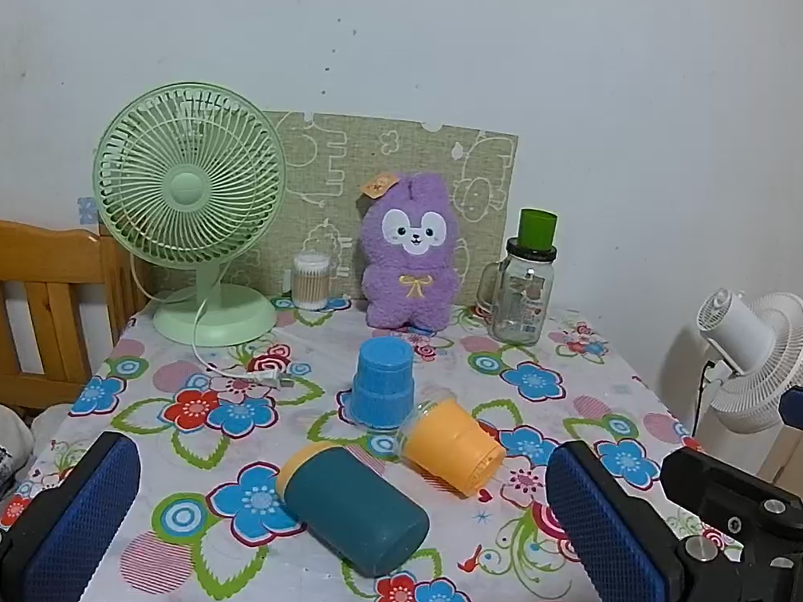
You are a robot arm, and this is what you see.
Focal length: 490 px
Would an on-camera flash light the purple plush toy less strongly than the blue cup seen at (383,383)? yes
To correct an aim that landed on the purple plush toy when the white fan seen at (757,360) was the target, which way in the image should it move, right or left? right
If a portrait-mode effect kept the foreground crisp and blurred the background, which of the orange cup seen at (450,446) or the green lid would end up sharper? the orange cup
Which way should the wrist camera pan, left or right, to bring the green fan seen at (194,210) to the middle of the image? left
If objects were handed over in order from the top of the image to the bottom, which of the green fan seen at (194,210) or the blue cup seen at (383,383) would be handed over last? the blue cup
If you set aside whichever of the blue cup seen at (383,383) and the purple plush toy is farther from the camera, is the purple plush toy what remains? no
